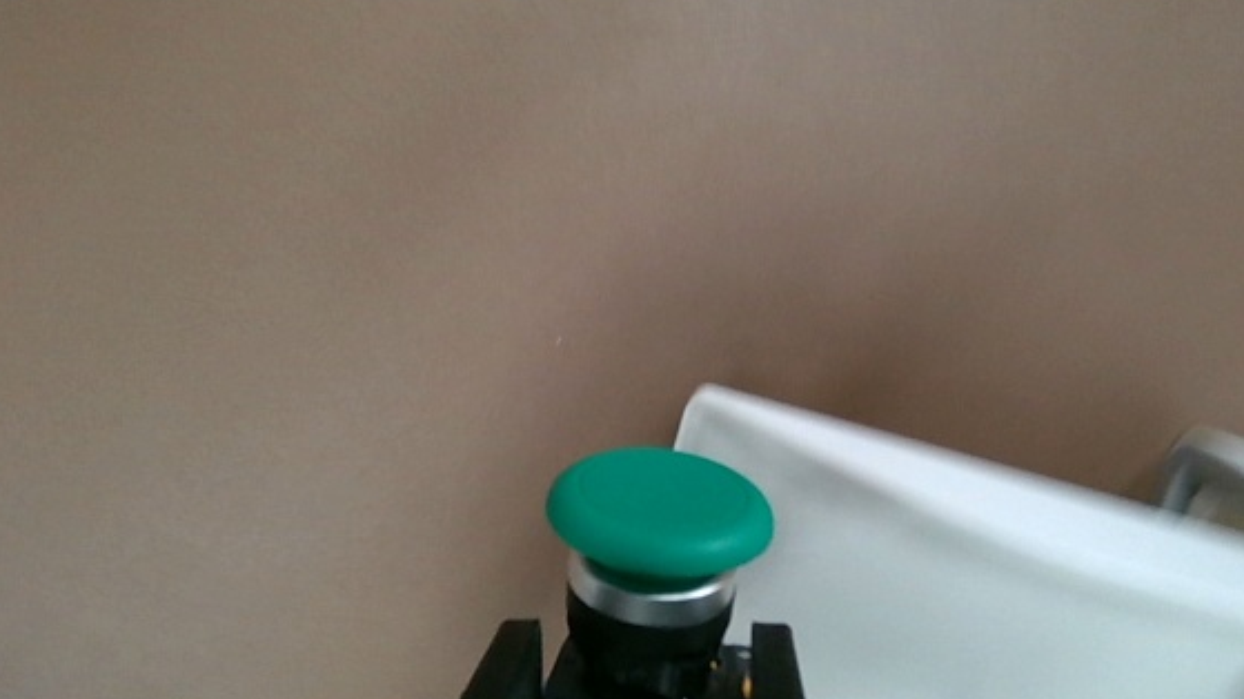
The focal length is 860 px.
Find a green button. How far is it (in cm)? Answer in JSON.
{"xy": [648, 513], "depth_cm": 14.3}
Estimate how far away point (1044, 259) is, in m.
0.294
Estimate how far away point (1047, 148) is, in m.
0.285
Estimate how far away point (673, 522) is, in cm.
14.1
